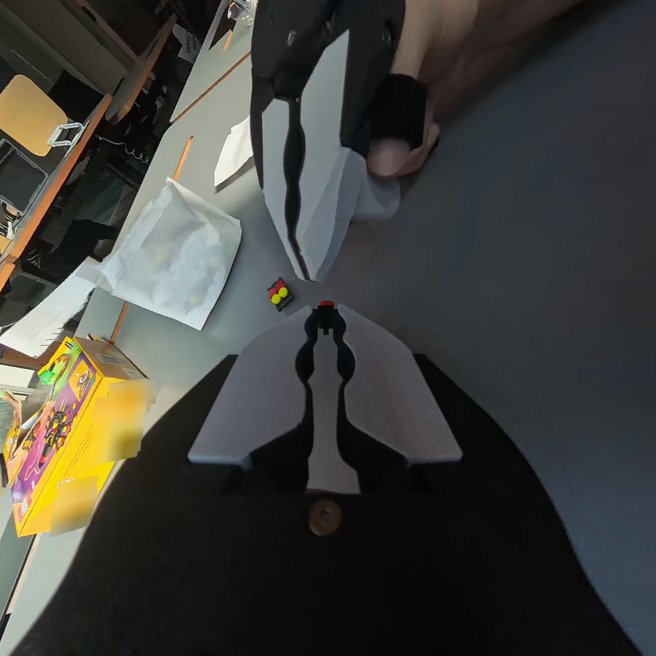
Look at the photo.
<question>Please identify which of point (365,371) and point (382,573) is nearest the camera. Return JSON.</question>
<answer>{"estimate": "point (382,573)"}</answer>
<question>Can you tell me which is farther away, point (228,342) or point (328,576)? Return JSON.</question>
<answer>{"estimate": "point (228,342)"}</answer>
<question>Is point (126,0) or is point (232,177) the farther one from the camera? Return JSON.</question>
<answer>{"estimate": "point (126,0)"}</answer>
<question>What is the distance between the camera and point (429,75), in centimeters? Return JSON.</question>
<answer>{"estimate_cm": 14.9}</answer>
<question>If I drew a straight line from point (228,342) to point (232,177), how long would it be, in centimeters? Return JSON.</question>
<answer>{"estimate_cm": 25.7}</answer>
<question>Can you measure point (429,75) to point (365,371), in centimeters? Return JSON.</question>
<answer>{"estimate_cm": 16.9}</answer>
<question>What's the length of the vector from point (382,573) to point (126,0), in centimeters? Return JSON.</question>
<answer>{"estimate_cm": 715.1}</answer>
